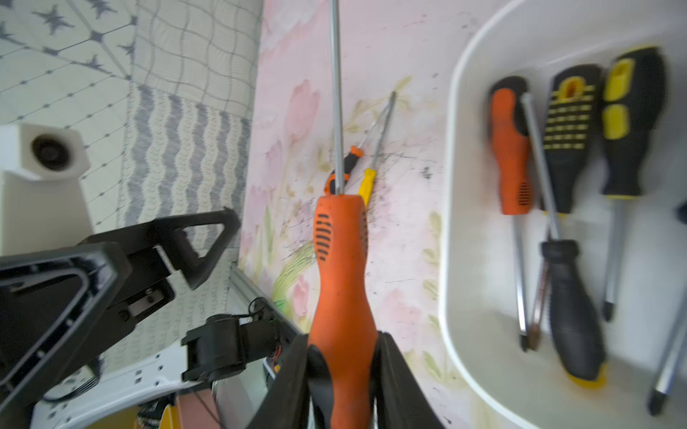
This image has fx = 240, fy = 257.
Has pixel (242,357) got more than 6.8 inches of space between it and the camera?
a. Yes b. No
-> a.
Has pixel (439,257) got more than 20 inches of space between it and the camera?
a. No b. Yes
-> a.
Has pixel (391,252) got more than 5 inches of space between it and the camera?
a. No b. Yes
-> b.
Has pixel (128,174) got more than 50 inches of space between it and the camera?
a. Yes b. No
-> b.
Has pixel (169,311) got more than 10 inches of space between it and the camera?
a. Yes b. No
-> a.
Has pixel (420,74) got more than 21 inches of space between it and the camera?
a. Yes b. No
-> b.
